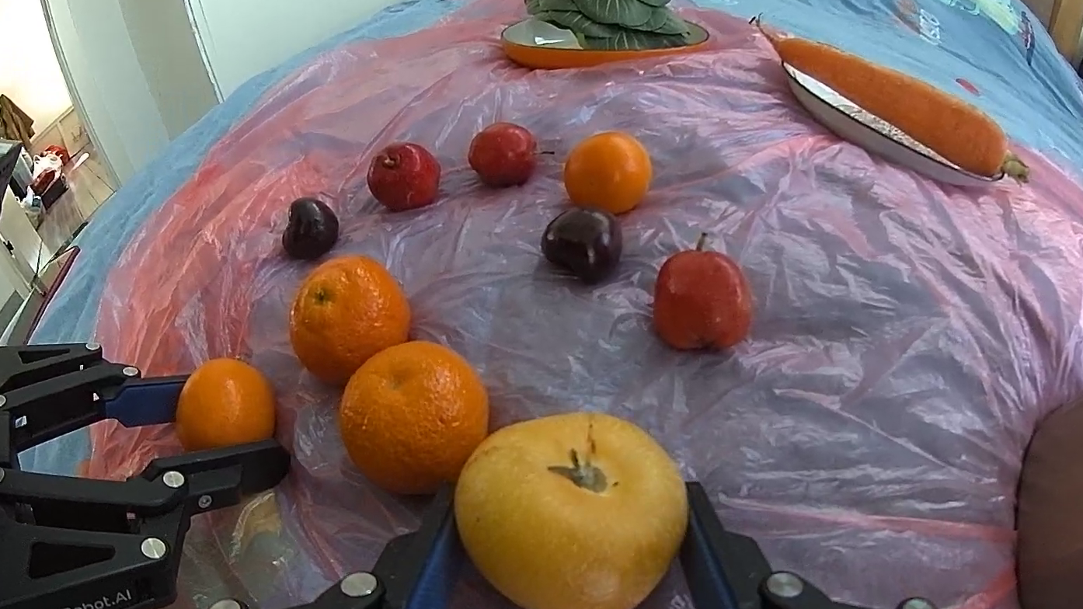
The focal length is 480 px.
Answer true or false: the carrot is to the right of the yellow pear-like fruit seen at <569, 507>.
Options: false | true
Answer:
true
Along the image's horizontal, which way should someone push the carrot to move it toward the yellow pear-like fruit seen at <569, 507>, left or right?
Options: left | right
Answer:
left
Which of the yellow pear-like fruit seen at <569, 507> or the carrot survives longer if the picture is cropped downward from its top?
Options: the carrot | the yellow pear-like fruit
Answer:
the yellow pear-like fruit
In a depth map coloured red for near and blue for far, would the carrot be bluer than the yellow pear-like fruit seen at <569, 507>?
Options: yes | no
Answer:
yes
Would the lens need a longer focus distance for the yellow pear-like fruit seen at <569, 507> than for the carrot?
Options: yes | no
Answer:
no
